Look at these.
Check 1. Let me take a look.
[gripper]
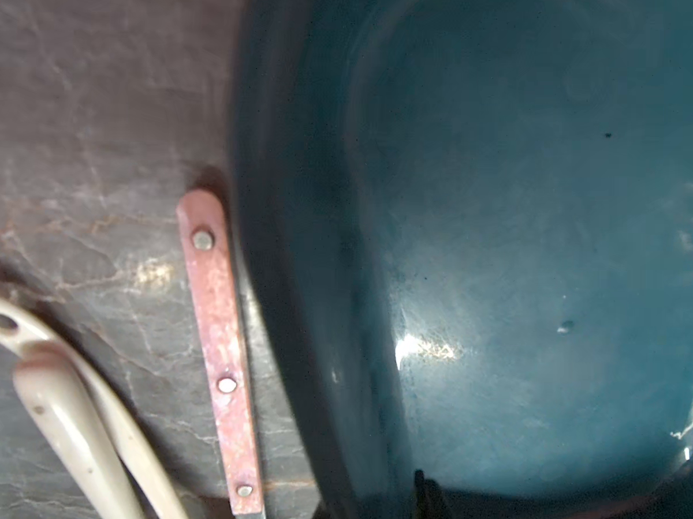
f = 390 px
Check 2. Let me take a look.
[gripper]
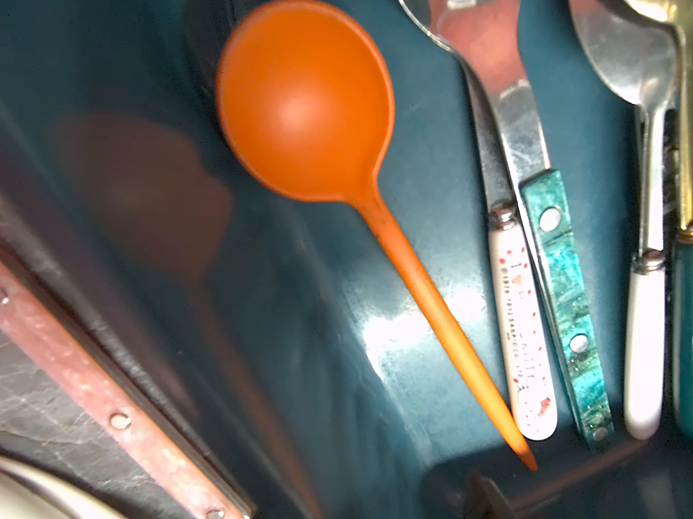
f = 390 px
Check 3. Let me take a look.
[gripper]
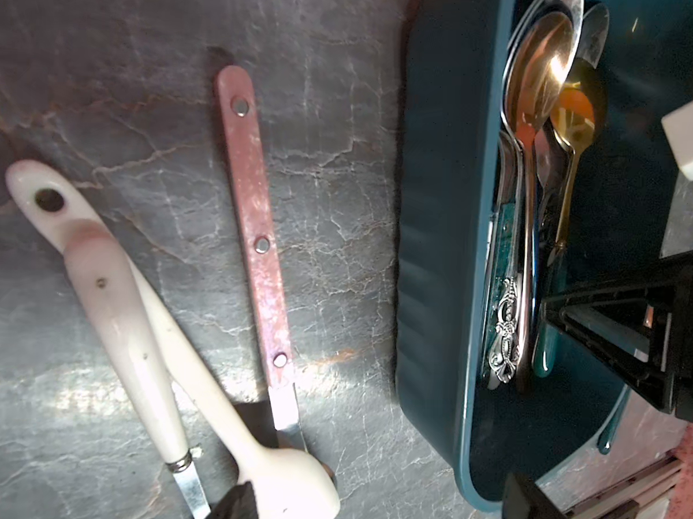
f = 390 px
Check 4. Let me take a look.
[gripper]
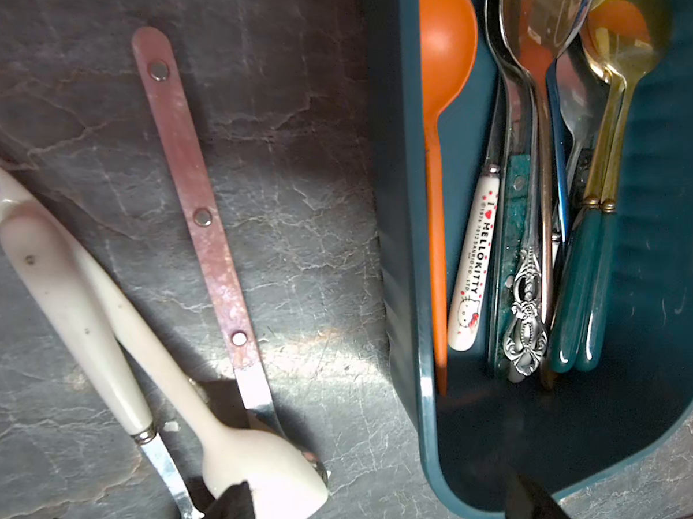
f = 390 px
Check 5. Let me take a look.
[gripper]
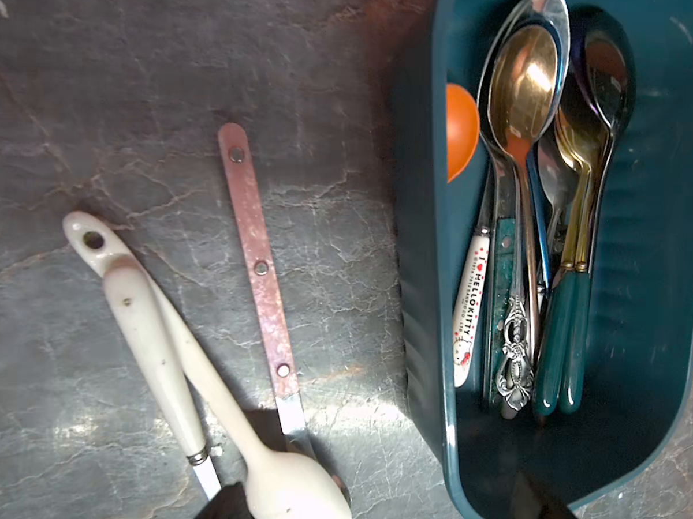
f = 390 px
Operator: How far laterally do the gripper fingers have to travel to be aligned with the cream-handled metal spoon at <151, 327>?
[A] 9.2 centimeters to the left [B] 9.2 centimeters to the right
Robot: A
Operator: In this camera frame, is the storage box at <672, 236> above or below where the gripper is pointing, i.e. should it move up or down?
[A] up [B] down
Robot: A
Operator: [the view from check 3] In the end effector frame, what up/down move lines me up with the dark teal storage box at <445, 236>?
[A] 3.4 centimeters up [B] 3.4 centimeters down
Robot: A
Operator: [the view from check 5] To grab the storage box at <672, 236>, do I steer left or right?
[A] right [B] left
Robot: A
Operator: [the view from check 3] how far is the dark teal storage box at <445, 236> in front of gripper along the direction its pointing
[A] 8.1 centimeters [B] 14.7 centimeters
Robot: A
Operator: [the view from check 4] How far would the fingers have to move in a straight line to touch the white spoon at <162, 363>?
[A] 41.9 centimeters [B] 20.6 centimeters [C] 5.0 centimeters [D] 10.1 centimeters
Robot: D
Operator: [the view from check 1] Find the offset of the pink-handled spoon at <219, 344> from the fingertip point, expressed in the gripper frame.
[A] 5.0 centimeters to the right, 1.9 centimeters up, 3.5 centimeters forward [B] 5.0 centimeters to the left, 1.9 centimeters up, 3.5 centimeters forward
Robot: B
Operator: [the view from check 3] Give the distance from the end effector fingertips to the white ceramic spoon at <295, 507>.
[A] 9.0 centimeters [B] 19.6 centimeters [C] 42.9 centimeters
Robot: A
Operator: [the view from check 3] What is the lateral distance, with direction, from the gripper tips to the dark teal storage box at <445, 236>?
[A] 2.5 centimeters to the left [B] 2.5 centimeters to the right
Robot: B
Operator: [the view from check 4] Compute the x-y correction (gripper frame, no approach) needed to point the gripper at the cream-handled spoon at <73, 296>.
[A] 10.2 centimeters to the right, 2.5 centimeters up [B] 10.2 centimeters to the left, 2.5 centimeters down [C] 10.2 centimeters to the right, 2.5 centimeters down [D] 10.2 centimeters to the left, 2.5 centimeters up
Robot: D
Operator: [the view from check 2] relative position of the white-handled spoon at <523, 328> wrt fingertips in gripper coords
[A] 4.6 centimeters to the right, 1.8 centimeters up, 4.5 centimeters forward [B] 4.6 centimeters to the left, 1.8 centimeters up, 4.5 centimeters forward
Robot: A
